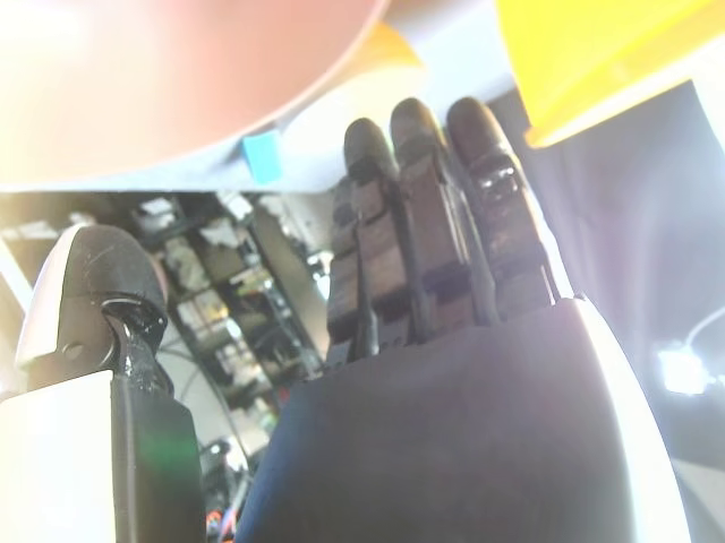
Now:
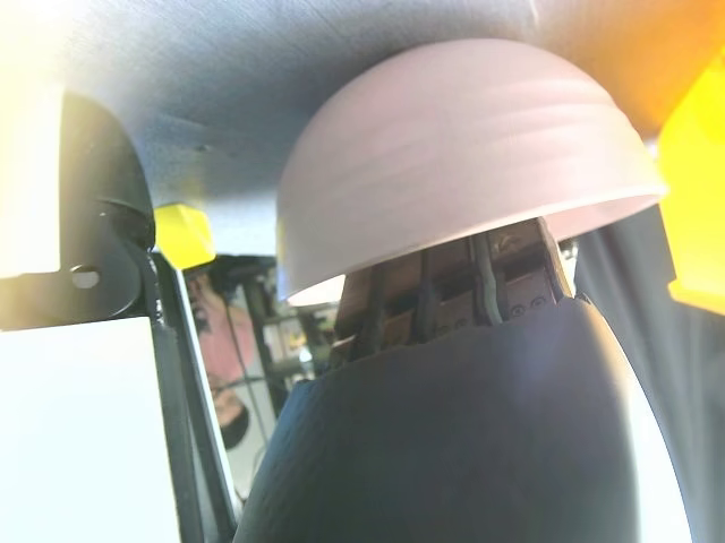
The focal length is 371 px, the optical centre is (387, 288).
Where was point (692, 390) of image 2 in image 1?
[584, 265]
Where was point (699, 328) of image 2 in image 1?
[583, 206]
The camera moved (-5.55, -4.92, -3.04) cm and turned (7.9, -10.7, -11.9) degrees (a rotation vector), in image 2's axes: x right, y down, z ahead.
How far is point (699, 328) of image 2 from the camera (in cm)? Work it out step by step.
Match in image 1: (583, 206)
Lens distortion: small
Corrected for the turn = (583, 206) rotated by (-7.9, 10.7, 11.9) degrees = (688, 305)
Shift in y = 305 - 328 = -23 px
Pixels from centre = 305 - 288 = 17 px
Depth = (focal length * move down - pixels from centre * move ahead) / shift = (371 * (-4.92) - 17 * (-3.04)) / (-23) = (-1825.32 - (-51.68)) / (-23) = -1773.64 / (-23) = 77.1 cm
